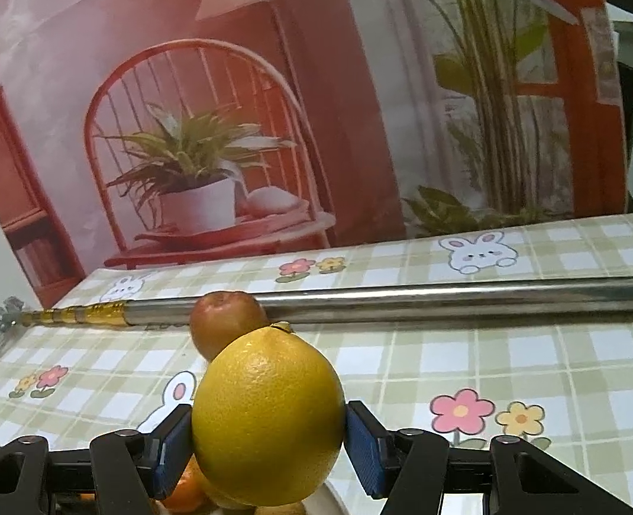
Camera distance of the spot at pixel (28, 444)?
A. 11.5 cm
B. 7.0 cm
B.
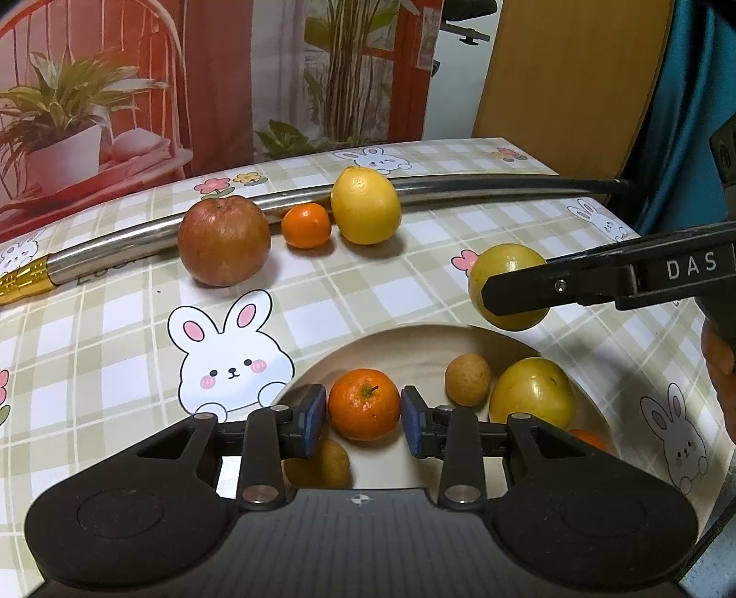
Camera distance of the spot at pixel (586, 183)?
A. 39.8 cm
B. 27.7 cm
A.
